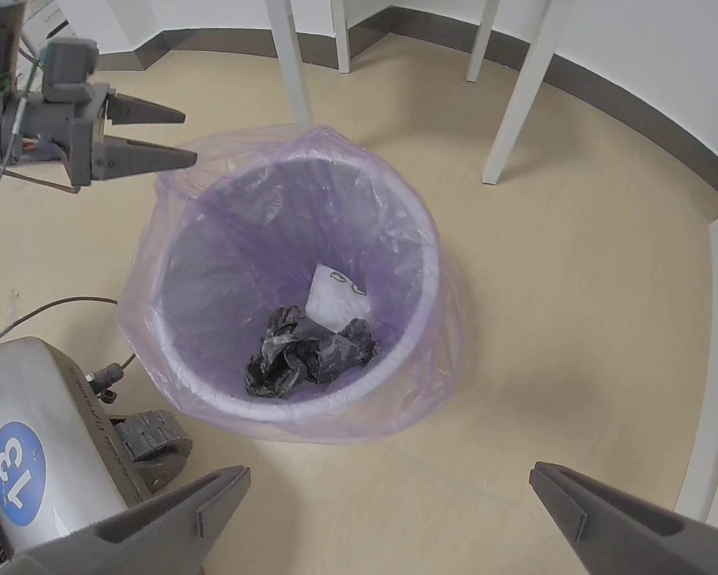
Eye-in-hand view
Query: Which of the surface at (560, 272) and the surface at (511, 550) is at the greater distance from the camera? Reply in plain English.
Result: The surface at (560, 272) is further.
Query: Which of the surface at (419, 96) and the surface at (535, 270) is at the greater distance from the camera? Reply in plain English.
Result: The surface at (419, 96) is further.
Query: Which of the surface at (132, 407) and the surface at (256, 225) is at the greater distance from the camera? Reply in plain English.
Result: The surface at (132, 407) is further.
